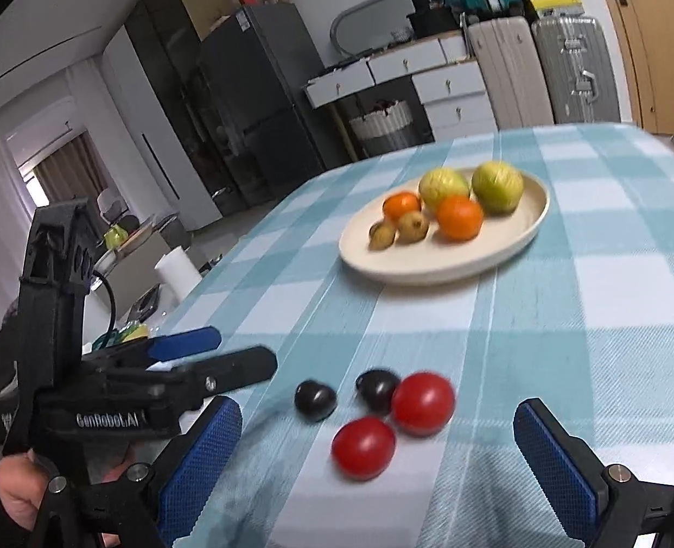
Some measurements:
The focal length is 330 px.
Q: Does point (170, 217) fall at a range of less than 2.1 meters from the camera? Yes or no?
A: yes
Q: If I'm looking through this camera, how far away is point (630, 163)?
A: ~0.270 meters
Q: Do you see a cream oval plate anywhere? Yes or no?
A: yes
